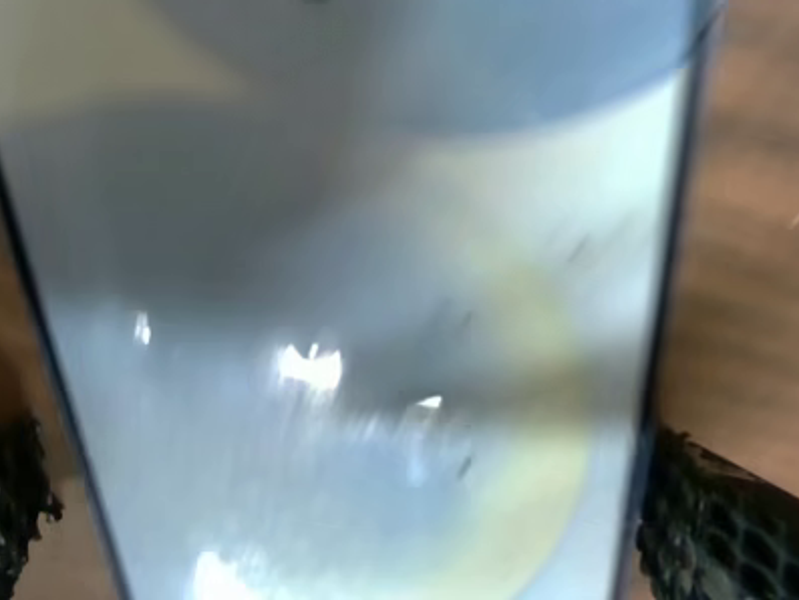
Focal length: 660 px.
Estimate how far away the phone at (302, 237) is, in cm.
8.3
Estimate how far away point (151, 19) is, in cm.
7.0
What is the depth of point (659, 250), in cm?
8.2
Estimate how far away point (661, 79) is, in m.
0.073
